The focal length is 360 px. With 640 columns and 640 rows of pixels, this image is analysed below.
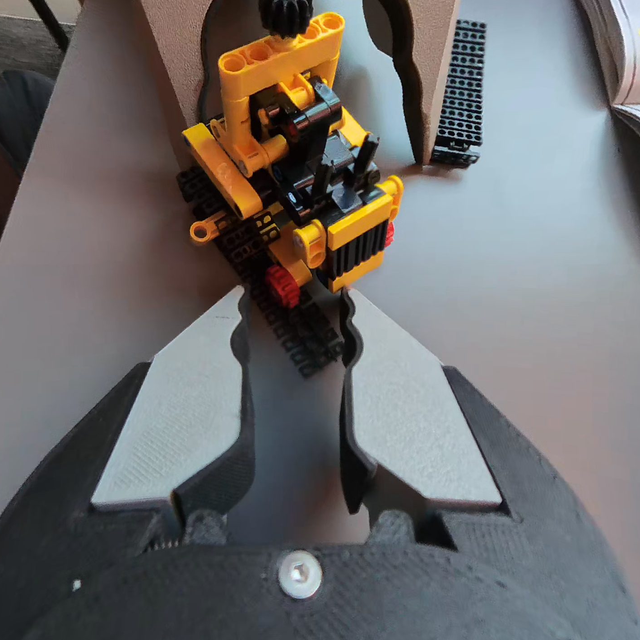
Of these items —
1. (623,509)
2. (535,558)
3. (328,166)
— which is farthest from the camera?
(623,509)

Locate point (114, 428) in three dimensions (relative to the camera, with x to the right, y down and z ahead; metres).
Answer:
(-0.043, 0.023, 0.073)

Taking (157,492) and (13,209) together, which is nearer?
(157,492)

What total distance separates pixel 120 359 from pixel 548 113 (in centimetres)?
23.3

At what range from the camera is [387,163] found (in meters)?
0.17

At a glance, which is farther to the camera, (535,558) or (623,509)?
(623,509)

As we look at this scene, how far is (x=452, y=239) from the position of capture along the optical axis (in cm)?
16.9

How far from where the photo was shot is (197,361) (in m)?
0.09

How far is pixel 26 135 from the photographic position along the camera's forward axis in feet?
1.03

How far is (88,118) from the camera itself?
0.542ft

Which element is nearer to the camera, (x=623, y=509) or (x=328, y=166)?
(x=328, y=166)

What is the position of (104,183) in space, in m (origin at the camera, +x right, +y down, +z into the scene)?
(-0.097, -0.061, 0.158)

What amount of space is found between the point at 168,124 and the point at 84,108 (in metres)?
0.06

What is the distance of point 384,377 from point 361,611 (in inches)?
2.02

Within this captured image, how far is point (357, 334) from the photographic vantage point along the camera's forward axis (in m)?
0.11

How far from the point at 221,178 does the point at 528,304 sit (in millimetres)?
137

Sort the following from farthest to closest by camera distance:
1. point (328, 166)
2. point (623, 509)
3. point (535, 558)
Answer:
point (623, 509) → point (328, 166) → point (535, 558)

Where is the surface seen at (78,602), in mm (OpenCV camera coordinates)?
(-31, 36, 44)

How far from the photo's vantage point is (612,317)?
0.549 feet

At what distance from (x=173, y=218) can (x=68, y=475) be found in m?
0.12

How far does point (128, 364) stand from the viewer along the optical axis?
141mm

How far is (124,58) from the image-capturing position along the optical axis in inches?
6.88

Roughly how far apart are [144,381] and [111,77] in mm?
169
